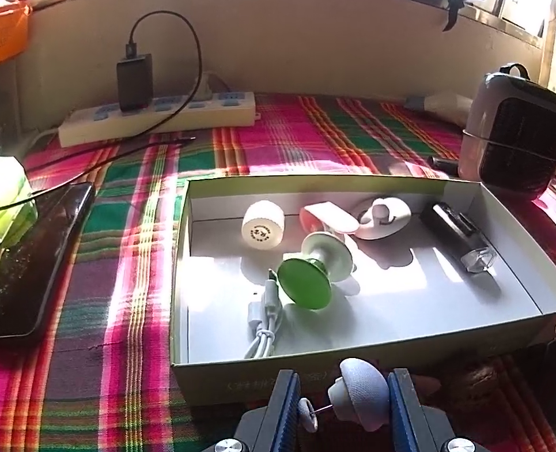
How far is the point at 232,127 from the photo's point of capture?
1.371 ft

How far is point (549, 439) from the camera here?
4.88 inches

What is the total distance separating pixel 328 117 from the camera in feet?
1.565

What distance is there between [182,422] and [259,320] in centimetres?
6.6

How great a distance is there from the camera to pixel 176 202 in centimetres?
28.3

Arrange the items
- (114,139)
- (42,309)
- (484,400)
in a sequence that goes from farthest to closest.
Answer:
(114,139) → (42,309) → (484,400)

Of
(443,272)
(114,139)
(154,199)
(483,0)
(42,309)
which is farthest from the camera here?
(483,0)

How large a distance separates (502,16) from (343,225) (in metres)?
0.658

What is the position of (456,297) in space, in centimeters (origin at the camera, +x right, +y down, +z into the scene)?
(11.7, 4.5, 21.0)

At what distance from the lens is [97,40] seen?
0.434 m

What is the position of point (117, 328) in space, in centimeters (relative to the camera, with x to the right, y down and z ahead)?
(-9.3, 5.3, 18.2)

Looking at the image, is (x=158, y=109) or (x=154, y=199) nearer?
(x=154, y=199)

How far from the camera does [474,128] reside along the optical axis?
30.6 centimetres

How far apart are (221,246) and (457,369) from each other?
0.164 m

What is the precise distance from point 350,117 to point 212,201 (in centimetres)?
30.8

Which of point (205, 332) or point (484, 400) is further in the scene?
point (205, 332)

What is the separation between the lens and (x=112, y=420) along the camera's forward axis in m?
0.140

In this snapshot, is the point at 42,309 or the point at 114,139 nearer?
the point at 42,309

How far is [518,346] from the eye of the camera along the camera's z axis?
16.9 centimetres

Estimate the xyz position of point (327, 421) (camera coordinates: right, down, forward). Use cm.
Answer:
(2.1, 8.9, 14.5)

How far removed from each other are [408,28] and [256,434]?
61.5 centimetres

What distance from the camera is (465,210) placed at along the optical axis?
28.9cm

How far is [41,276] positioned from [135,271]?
0.069 m
